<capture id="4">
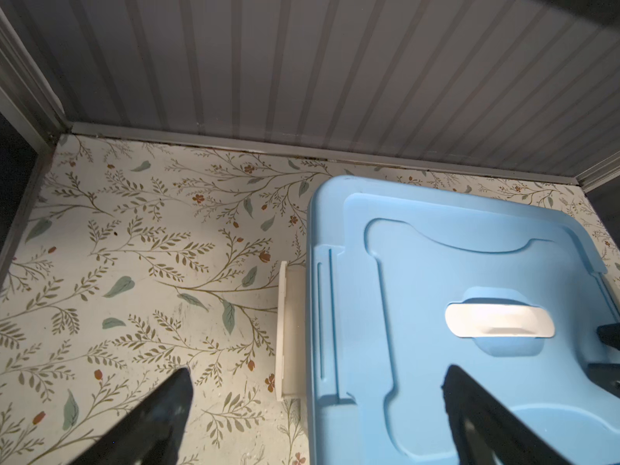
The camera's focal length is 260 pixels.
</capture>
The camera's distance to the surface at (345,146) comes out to 530 mm.
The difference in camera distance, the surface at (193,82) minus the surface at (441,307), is 180 mm.
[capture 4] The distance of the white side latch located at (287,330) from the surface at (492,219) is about 234 mm.
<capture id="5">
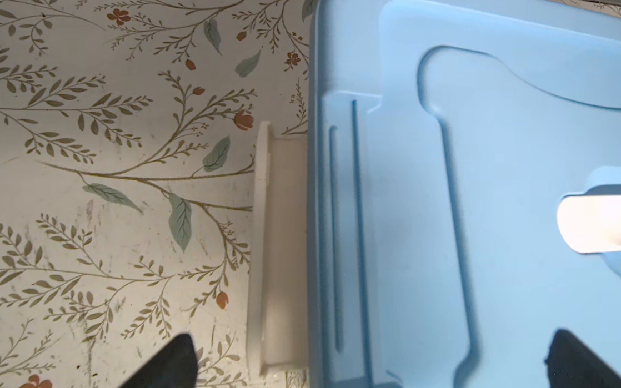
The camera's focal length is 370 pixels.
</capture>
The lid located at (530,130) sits 164 mm from the camera.
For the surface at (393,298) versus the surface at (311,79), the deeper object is the surface at (311,79).
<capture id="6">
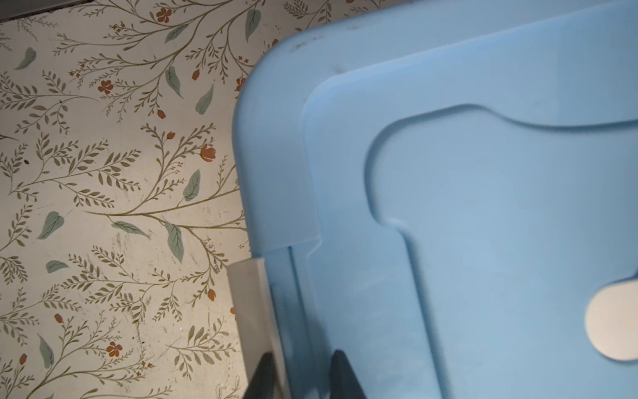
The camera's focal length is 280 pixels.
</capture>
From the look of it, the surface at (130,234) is 272 mm from the camera.
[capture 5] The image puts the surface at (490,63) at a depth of 168 mm.
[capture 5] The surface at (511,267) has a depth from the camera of 146 mm.
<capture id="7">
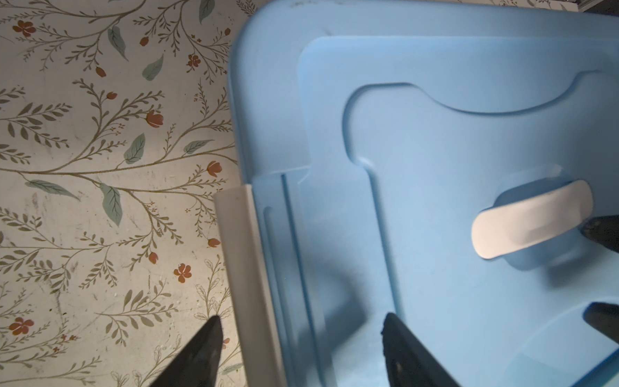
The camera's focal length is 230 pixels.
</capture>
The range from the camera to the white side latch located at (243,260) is 89 mm.
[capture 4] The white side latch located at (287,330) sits 193 mm from the camera.
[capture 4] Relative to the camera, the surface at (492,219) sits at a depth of 267 mm.
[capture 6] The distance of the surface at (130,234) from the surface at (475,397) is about 301 mm.
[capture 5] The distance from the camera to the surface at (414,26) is 165 mm.
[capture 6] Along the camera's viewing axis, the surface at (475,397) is 97 mm out.
